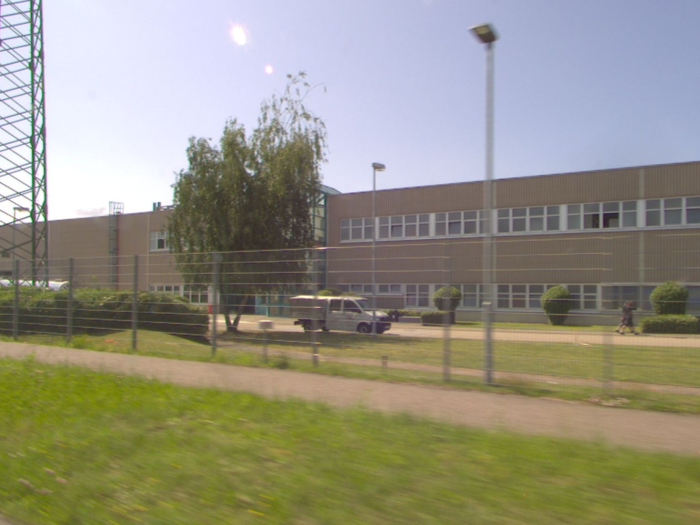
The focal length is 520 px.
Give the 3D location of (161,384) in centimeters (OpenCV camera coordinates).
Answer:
(-253, 160, 729)

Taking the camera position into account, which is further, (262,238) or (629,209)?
(629,209)

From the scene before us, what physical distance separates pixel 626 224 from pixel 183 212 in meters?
27.6

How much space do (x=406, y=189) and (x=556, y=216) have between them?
1209cm

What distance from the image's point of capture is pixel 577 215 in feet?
116

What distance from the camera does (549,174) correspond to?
36599mm

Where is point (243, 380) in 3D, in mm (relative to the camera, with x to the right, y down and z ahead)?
(-1631, 1765, 8238)

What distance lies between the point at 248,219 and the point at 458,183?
2158cm

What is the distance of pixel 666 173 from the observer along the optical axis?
32758 millimetres

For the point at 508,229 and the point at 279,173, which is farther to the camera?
the point at 508,229

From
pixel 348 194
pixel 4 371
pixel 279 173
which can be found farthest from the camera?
pixel 348 194

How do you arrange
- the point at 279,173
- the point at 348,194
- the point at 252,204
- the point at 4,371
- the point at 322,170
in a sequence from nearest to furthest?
the point at 4,371
the point at 252,204
the point at 279,173
the point at 322,170
the point at 348,194

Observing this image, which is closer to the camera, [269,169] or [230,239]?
[230,239]

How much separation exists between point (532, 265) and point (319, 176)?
19419mm

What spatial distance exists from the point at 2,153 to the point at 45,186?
2.62m

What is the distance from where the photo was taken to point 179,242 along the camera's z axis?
2542cm

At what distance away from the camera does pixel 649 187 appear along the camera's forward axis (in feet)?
109

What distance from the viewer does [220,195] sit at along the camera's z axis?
77.0 feet

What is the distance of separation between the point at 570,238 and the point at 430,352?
2324 centimetres

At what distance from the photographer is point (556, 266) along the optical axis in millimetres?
36032

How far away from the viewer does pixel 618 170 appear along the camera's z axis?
34.2 metres

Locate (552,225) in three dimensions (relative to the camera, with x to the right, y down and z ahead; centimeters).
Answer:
(1445, -256, 3637)

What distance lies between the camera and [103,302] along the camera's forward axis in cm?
1791
